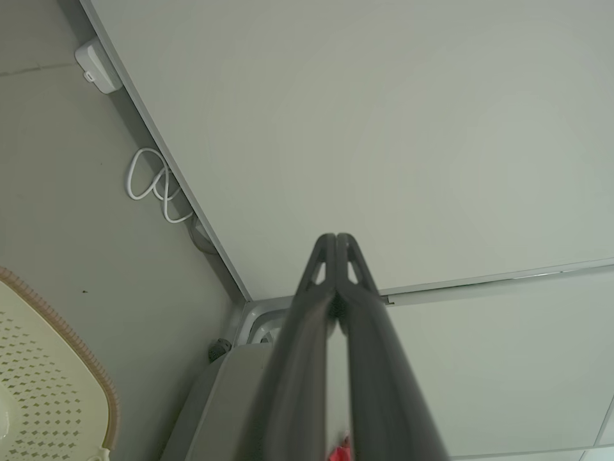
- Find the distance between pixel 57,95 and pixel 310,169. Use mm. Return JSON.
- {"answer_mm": 487}
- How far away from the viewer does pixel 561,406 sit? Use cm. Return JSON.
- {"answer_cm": 108.4}
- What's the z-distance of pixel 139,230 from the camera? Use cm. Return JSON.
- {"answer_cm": 72.7}
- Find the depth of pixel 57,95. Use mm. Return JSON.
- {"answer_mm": 592}
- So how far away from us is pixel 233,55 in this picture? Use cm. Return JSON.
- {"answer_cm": 60.0}
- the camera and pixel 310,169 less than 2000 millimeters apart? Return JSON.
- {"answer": true}
